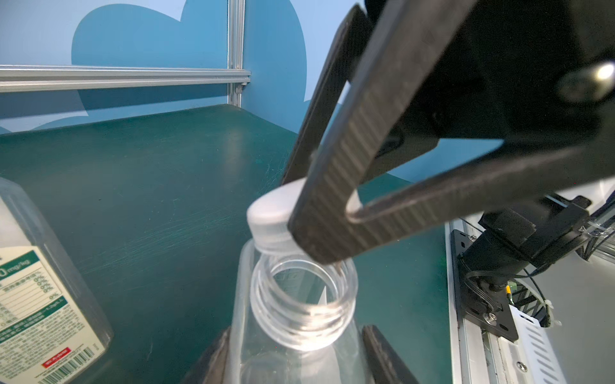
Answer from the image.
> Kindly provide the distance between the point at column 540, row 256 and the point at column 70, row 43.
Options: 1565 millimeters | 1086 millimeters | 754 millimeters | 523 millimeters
754 millimeters
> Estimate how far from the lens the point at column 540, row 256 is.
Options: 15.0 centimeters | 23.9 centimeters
23.9 centimeters
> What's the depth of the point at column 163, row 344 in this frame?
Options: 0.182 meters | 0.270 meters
0.182 meters
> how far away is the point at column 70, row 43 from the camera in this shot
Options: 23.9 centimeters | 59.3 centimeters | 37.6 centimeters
37.6 centimeters
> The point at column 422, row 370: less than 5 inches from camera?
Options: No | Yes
No
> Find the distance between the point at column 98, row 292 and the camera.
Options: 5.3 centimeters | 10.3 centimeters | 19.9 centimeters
19.9 centimeters
